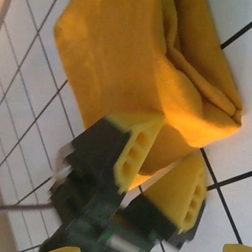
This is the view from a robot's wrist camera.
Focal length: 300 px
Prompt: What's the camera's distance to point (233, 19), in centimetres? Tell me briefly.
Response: Seen from the camera, point (233, 19) lies at a depth of 22.8 centimetres.

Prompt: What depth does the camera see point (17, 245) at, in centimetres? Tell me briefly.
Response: From the viewpoint of this photo, point (17, 245) is 69.4 centimetres away.

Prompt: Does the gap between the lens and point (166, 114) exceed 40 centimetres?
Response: no

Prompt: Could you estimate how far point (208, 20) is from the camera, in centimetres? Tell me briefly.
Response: The range from the camera to point (208, 20) is 23.9 centimetres.

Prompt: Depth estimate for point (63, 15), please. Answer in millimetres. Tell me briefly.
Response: Seen from the camera, point (63, 15) lies at a depth of 356 millimetres.

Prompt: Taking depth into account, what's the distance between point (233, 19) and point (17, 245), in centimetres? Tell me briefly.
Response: Between point (233, 19) and point (17, 245), the distance is 67.5 centimetres.

